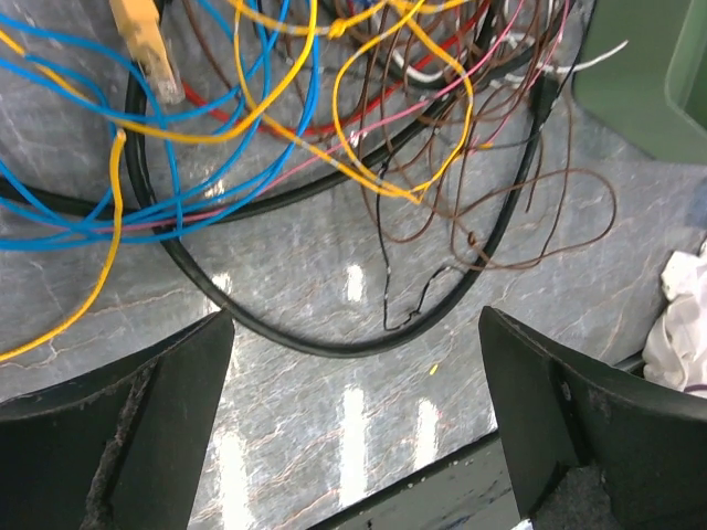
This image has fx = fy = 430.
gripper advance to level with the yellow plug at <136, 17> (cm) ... 5.4
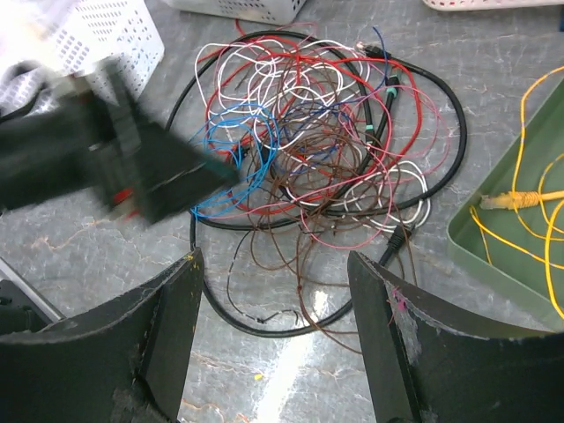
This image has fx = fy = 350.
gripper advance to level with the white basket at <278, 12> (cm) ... 42.4
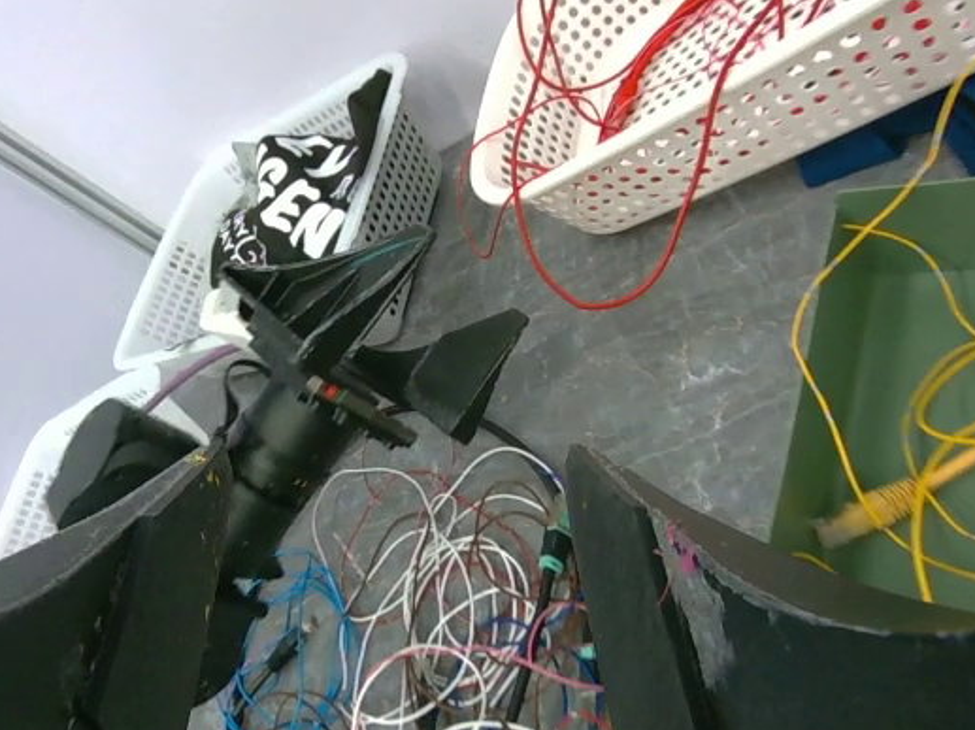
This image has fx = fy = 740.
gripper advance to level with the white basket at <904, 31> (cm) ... 21.9
